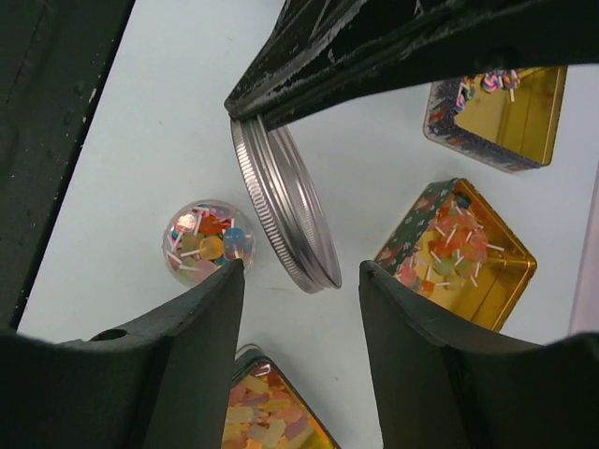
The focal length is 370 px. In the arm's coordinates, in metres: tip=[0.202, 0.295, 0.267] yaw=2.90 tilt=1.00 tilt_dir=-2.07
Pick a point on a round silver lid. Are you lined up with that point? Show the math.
Round silver lid: pixel (277, 180)
Where the gripper would land if it went straight down: (297, 263)
Error right in the picture ≈ -0.019 m
Error up in the picture ≈ 0.027 m
Picture right, in the arm's axes = (cos(yaw), sin(yaw)) = (cos(2.90), sin(2.90)) = (-0.971, 0.239)
Picture up, in the arm's axes = (-sin(yaw), cos(yaw)) = (-0.239, -0.971)
Move = error right × picture right + error up × picture up = -0.019 × (-0.971, 0.239) + 0.027 × (-0.239, -0.971) = (0.012, -0.031) m
New position = tip + move = (0.202, 0.295) + (0.012, -0.031) = (0.214, 0.264) m
Length of the move = √(0.012² + (-0.031)²) = 0.033 m
Lined up (within 0.02 m)? 0.033 ≥ 0.02, so no
